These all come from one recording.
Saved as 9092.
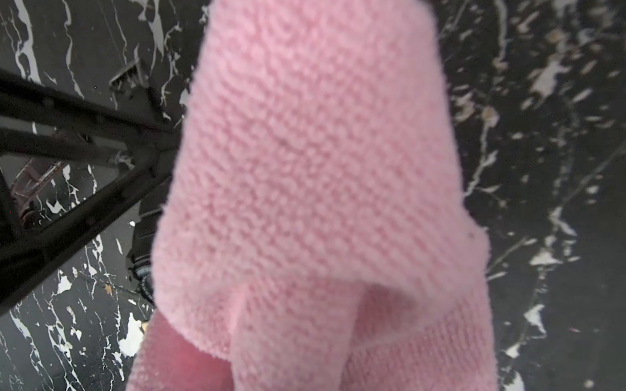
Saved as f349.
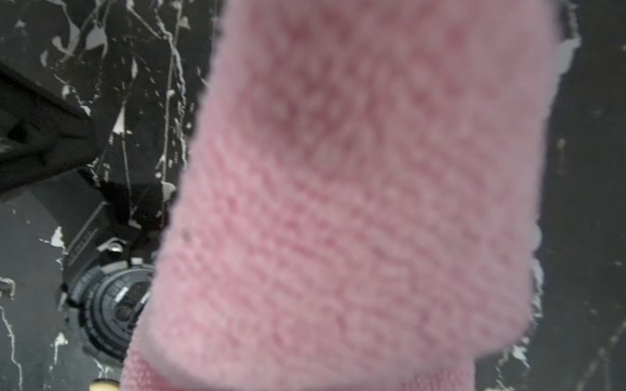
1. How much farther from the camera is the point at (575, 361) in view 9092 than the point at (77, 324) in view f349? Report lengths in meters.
0.032 meters
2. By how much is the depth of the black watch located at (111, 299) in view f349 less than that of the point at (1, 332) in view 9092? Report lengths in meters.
0.157 meters
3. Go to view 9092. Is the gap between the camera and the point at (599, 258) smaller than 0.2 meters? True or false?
true
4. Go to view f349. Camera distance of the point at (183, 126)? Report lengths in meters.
0.112 meters
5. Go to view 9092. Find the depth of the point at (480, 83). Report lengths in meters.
0.109 meters
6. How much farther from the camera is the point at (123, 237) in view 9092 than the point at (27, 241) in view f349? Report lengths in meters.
0.062 meters
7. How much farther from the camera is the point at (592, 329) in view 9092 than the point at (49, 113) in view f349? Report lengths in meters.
0.040 meters
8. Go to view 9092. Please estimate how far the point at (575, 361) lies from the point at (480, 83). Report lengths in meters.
0.110 meters
